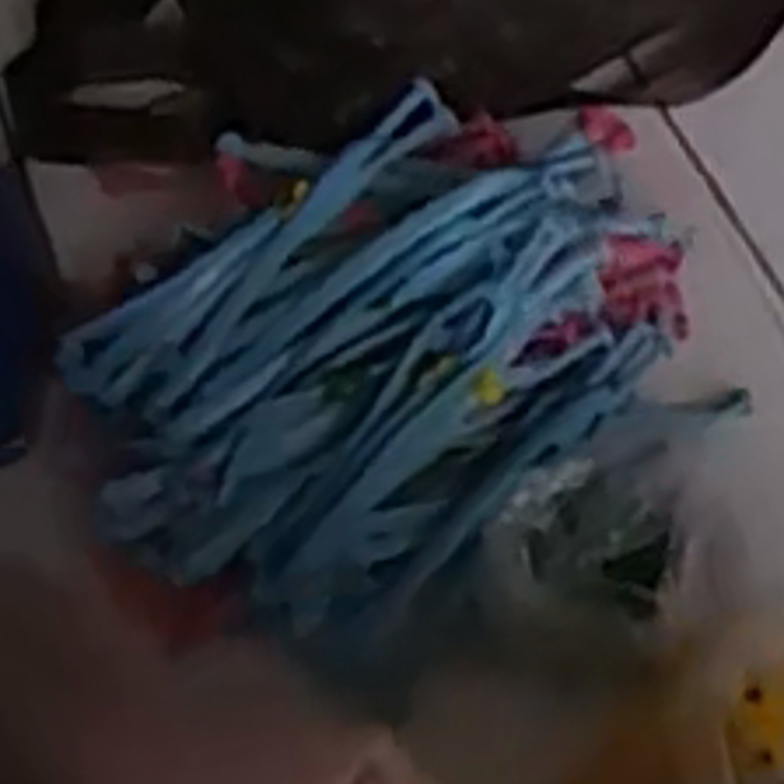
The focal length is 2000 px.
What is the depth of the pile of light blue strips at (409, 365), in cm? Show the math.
Edges: (62, 340), (680, 340)
Actual size ~ 26.8 cm
Size in pixels = 680 - 62 = 618 px
Depth = focal length * actual size / size in pixels = 2000 * 26.8 / 618 = 86.7 cm
